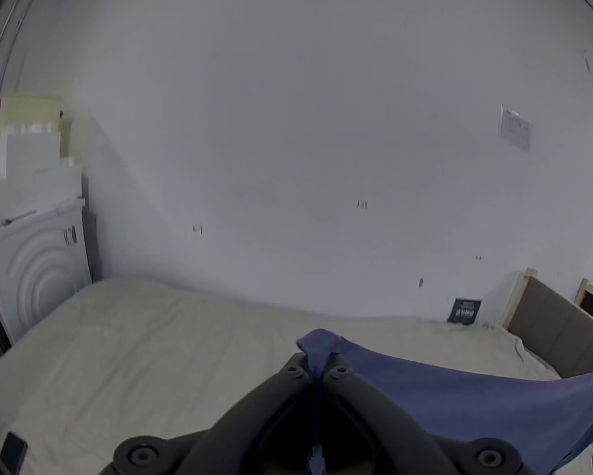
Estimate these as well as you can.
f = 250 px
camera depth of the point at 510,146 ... 78.1 cm
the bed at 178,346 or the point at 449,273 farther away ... The point at 449,273
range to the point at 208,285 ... 105.7 cm
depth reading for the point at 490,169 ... 82.5 cm
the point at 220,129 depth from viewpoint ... 87.6 cm
